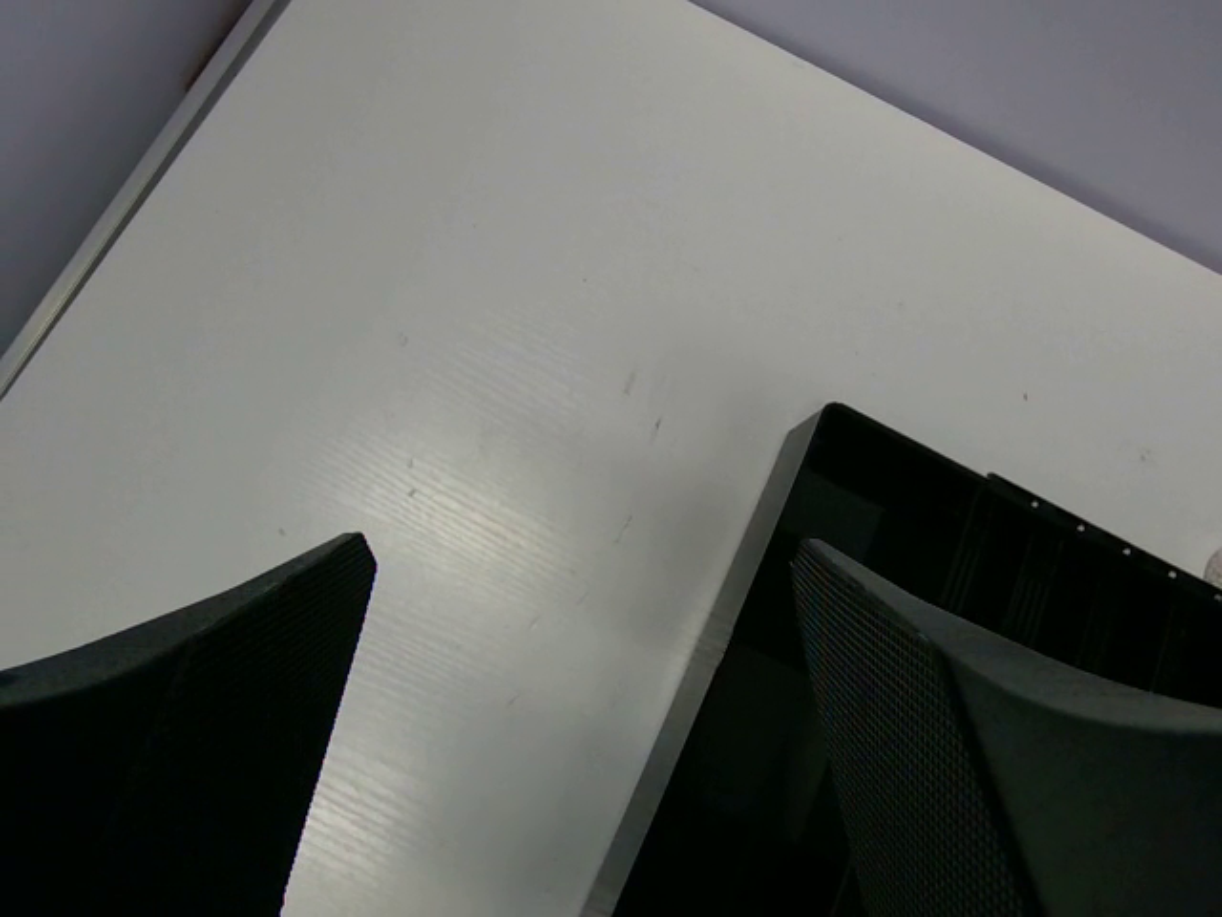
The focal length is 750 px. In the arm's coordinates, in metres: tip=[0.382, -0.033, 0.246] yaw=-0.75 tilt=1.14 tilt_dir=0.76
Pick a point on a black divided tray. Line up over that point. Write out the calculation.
Black divided tray: pixel (745, 839)
Going straight down, the gripper lands at: (531, 616)
Offset right in the image ≈ 0.107 m
Offset up in the image ≈ -0.104 m
Image right, in the arm's axes = (cos(yaw), sin(yaw)) = (cos(-0.75), sin(-0.75)) = (0.732, -0.682)
Image up, in the arm's axes = (-sin(yaw), cos(yaw)) = (0.682, 0.732)
Move = offset right × image right + offset up × image up = 0.107 × (0.732, -0.682) + (-0.104) × (0.682, 0.732) = (0.007, -0.149) m
Target = tip + move = (0.382, -0.033) + (0.007, -0.149) = (0.389, -0.182) m
Length of the move = √(0.007² + (-0.149)²) = 0.149 m
Lined up before the move (within 0.02 m)? 0.149 ≥ 0.02, so no
